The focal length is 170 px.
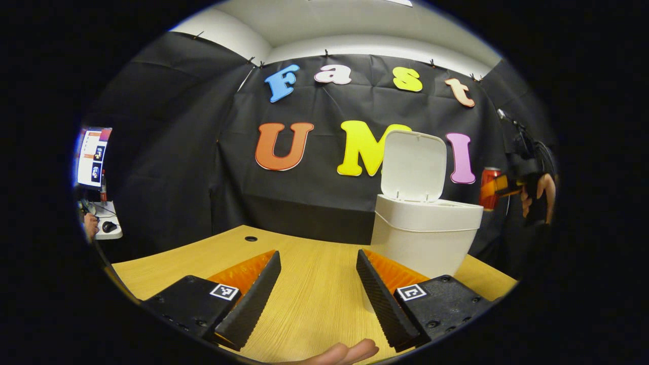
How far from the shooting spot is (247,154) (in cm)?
73.3

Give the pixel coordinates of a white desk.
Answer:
(109,231)

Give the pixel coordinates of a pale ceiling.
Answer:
(355, 21)

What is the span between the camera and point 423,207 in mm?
180

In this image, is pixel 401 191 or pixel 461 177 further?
pixel 461 177

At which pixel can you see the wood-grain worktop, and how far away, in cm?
[309,298], 26.6 cm

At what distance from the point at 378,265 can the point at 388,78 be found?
1.004 metres

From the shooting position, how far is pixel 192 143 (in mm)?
594

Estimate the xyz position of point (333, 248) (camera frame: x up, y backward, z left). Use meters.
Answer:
(-0.271, -0.574, -0.045)

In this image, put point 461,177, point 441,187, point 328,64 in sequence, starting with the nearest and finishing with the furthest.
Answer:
point 441,187 < point 461,177 < point 328,64

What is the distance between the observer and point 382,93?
68.2cm

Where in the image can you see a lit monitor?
[93, 156]

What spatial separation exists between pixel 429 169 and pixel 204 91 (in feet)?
3.487

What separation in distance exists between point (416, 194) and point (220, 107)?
1.032m

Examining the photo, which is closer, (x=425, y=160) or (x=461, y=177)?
(x=425, y=160)

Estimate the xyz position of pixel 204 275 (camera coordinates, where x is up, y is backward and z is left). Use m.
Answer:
(-0.240, -0.247, 0.278)

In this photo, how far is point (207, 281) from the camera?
65 mm

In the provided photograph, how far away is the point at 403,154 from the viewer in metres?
0.339

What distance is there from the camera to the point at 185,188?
1.943ft

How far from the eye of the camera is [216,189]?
0.732 m

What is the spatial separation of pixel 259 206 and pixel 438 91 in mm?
1243
